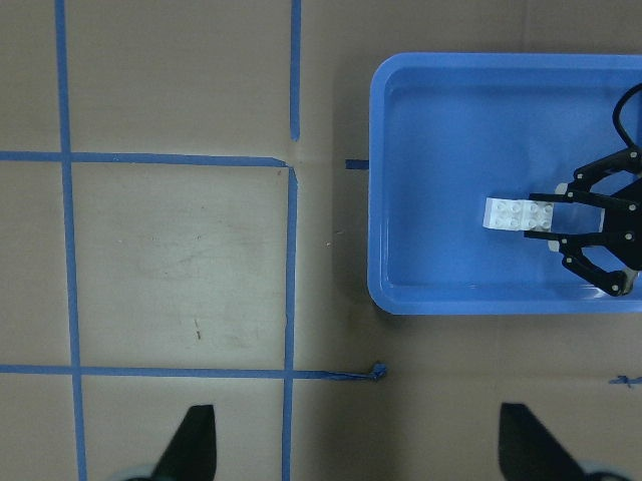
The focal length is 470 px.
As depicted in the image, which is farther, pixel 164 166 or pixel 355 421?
pixel 355 421

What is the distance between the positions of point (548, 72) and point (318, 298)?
334mm

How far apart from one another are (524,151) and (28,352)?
59.4 centimetres

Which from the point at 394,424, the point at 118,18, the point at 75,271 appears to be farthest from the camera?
the point at 394,424

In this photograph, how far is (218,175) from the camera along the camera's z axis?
50.1 centimetres

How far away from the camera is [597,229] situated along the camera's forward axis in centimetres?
51.4

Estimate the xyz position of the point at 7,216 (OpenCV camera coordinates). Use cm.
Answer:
(-34.2, -2.8, 50.2)

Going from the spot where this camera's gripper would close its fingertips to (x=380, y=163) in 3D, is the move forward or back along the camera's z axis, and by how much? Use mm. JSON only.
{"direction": "forward", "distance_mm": 309}

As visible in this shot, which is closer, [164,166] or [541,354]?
[164,166]

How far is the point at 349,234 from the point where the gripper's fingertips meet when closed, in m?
0.359

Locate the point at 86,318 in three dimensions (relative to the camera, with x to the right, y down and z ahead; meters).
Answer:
(-0.265, 0.085, 0.521)

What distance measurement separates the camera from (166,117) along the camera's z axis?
0.491 metres

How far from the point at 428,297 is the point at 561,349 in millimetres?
176

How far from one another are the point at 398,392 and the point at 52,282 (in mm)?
409

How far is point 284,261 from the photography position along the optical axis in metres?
0.516

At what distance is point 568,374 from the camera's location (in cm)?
54.1

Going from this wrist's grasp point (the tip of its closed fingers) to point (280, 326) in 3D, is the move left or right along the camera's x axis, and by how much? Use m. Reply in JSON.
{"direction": "left", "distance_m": 0.061}

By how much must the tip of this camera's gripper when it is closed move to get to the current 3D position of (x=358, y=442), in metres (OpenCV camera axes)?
(0.029, 0.179, 0.389)

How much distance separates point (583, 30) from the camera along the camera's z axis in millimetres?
484

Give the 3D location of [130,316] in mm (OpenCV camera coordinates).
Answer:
(-216, 83, 521)

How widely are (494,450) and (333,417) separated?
0.646ft

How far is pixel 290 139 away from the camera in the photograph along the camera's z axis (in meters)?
0.496

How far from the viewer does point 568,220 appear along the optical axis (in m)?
0.512

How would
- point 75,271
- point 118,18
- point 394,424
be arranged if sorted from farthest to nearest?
point 394,424
point 75,271
point 118,18

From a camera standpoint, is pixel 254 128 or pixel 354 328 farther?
pixel 354 328

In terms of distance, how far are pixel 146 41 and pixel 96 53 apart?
5.4 cm

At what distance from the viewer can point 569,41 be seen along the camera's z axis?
48.6 cm
